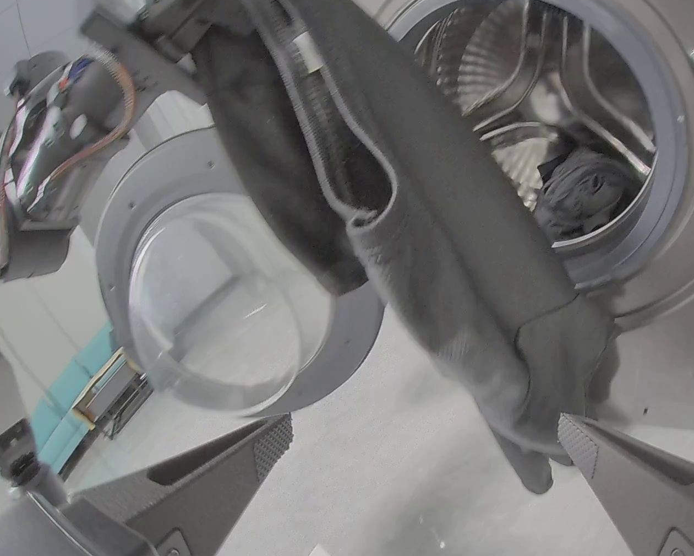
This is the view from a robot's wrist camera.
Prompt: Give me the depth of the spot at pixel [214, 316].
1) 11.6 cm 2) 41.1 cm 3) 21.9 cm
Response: 2

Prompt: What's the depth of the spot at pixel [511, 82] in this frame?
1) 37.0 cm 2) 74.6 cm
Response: 1

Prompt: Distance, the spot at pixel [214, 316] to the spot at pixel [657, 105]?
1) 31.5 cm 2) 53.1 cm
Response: 2

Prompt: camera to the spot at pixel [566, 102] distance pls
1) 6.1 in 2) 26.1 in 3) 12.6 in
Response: 3

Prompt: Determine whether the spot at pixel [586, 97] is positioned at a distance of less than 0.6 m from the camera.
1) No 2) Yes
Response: 2

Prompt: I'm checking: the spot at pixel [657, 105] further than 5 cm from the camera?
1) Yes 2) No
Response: 1

